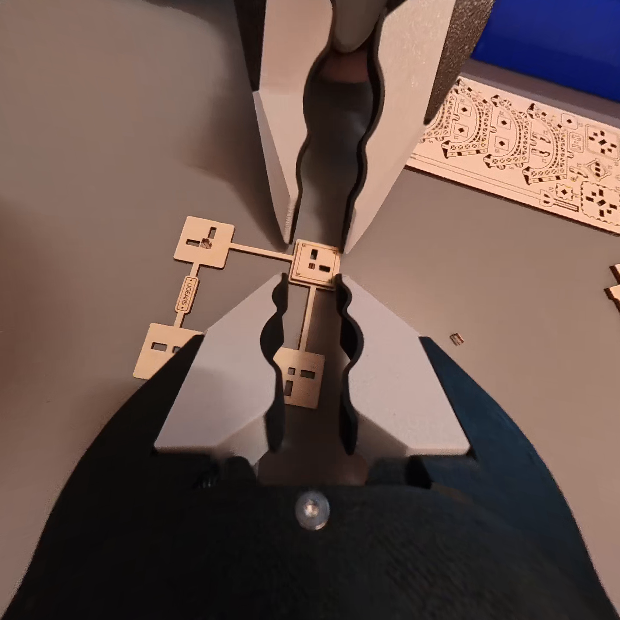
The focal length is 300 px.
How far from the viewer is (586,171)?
0.196 m

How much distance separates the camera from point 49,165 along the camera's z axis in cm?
15.8

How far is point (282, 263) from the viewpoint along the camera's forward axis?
0.159 metres

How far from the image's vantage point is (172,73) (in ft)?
0.599

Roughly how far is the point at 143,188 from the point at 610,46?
308 millimetres

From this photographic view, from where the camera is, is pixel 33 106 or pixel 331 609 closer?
pixel 331 609

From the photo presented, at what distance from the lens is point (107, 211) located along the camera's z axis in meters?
0.155

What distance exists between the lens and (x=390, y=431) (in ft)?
0.218

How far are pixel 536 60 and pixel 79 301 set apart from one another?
33.0 centimetres

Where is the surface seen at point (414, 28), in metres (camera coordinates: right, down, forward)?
(0.039, -0.106, 0.108)

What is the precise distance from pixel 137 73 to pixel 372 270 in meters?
0.188

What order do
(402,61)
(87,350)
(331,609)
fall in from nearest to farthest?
(331,609) → (402,61) → (87,350)

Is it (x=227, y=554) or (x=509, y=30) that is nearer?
(x=227, y=554)

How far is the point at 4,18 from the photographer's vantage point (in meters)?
0.179

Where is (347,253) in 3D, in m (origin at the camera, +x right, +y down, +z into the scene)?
(0.021, -0.032, 0.164)

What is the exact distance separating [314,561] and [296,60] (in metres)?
0.149

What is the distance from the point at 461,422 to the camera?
0.068 meters

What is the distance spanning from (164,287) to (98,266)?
0.034 meters

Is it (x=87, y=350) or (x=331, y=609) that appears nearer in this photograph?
(x=331, y=609)

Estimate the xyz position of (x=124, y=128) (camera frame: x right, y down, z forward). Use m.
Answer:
(-0.106, -0.104, 0.169)

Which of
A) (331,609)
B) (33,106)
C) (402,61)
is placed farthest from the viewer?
(33,106)

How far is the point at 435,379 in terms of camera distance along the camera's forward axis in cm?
7.9

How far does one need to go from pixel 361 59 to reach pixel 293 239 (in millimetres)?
98
